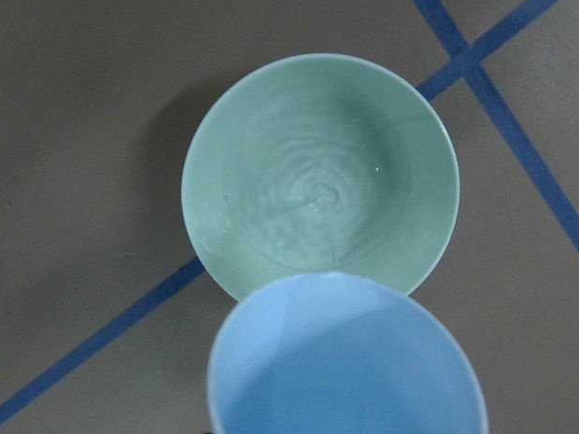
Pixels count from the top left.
[request] Find the depth of the surface at [254, 127].
[reply] 215 mm
[request] Find the depth of the surface at [558, 408].
[reply] 264 mm
[request] Find the depth of the surface at [407, 72].
[reply] 216 mm
